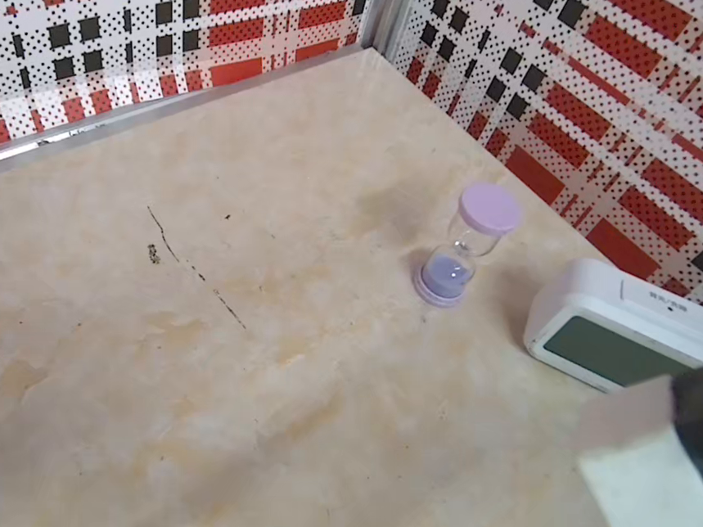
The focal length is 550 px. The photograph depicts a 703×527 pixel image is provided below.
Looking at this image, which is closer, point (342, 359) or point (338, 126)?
point (342, 359)

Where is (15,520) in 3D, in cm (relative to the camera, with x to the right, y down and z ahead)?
(-21.1, 15.3, 30.6)

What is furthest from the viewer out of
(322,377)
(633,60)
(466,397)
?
(633,60)

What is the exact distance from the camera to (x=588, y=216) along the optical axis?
25.91 inches

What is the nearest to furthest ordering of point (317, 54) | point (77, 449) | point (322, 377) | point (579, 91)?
1. point (77, 449)
2. point (322, 377)
3. point (579, 91)
4. point (317, 54)

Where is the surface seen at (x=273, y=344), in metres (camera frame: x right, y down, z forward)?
(-0.064, 0.061, 0.435)

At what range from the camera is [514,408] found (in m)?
0.467

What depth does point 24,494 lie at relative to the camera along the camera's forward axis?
315 mm

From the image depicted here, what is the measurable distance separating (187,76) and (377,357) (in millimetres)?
373

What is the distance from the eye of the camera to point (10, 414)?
1.112 ft

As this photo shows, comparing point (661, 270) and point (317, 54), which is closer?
point (661, 270)

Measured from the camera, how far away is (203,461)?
36.6cm

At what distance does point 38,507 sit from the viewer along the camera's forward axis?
31.4cm

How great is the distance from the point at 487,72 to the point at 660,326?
13.52 inches

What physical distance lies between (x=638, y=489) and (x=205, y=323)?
1.145 feet

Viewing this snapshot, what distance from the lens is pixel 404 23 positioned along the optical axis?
73.8cm

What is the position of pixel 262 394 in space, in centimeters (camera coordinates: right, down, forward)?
(-6.9, 9.2, 40.7)

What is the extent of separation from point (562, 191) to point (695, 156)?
0.125 m

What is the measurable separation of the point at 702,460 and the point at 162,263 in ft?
1.309

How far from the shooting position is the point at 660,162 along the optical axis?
58.8cm

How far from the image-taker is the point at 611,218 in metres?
0.641

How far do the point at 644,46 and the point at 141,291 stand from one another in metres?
0.482

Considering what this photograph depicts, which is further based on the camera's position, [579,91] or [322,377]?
[579,91]
